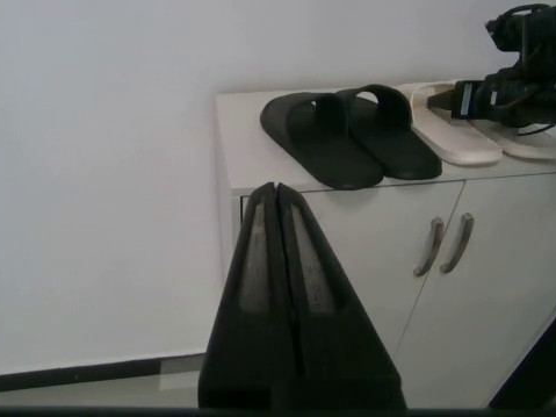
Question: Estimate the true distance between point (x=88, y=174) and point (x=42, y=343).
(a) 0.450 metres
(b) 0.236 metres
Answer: a

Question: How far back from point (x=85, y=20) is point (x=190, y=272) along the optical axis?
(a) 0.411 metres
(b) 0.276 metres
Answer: b

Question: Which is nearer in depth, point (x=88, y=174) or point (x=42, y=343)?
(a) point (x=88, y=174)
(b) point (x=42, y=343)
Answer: a

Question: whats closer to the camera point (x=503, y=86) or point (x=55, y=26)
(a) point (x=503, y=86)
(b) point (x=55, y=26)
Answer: a

